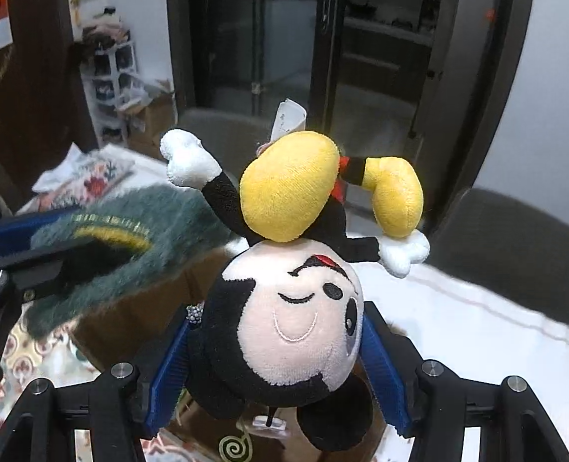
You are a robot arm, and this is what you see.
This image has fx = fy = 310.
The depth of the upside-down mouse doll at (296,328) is 0.085 m.
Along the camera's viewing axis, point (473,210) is 0.437 m out.
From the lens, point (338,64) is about 1.227 m away.
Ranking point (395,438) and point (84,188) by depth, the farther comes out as point (84,188).
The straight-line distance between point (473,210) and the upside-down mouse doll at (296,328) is 0.472 m.
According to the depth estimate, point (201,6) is 1.217 m from the camera.
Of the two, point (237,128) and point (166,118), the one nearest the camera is point (237,128).
